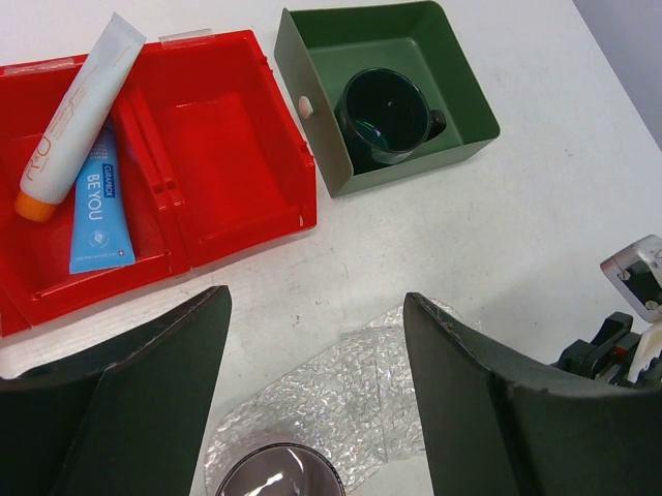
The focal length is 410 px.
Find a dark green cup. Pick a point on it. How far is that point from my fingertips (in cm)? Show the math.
Where the fingertips would meet: pixel (315, 299), depth ≈ 14.9 cm
Dark green cup: pixel (388, 109), depth ≈ 41.6 cm
Forward = object depth - fingertip depth = 41.6 - 14.9 = 26.7 cm
Right of the fingertips ≈ 6.6 cm
Down from the fingertips ≈ -16.4 cm
Distance = sqrt(forward^2 + right^2 + down^2) = sqrt(26.7^2 + 6.6^2 + (-16.4)^2) = 32.0 cm
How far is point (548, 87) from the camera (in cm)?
57.5
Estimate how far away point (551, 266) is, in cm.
49.2
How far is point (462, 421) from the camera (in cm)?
8.2
